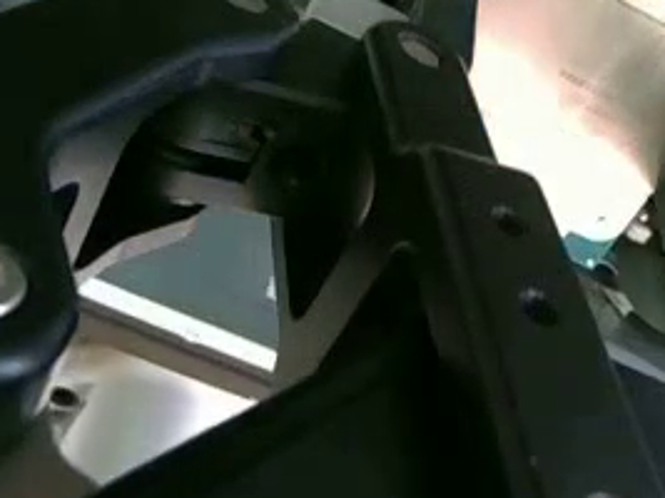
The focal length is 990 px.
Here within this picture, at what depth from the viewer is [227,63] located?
0.337 ft

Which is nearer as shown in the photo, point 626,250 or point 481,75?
point 481,75

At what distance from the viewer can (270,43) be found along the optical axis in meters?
0.106

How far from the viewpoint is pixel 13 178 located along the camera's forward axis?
0.079 metres

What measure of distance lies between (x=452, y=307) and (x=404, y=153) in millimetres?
20

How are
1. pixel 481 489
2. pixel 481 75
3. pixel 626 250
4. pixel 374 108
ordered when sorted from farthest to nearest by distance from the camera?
pixel 626 250 > pixel 481 75 > pixel 374 108 > pixel 481 489

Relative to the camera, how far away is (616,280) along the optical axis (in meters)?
0.387

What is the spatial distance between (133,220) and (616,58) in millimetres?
77

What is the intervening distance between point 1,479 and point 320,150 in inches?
1.99

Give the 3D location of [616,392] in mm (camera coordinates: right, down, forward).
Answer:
(22, 11, 76)

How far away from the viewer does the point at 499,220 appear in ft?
0.294

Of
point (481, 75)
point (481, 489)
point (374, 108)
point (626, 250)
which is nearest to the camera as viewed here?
point (481, 489)

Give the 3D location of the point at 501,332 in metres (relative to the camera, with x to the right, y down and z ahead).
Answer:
(0.013, 0.006, 0.076)

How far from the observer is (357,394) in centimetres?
7.7

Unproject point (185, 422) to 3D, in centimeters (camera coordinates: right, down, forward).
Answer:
(-6.5, 7.8, 48.4)

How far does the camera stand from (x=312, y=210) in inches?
4.49

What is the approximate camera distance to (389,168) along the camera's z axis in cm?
9.7

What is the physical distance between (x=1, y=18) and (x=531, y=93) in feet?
0.271

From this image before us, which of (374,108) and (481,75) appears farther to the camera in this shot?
(481,75)

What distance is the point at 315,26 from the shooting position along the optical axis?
0.119 meters

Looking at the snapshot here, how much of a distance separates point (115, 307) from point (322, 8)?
15.9 cm
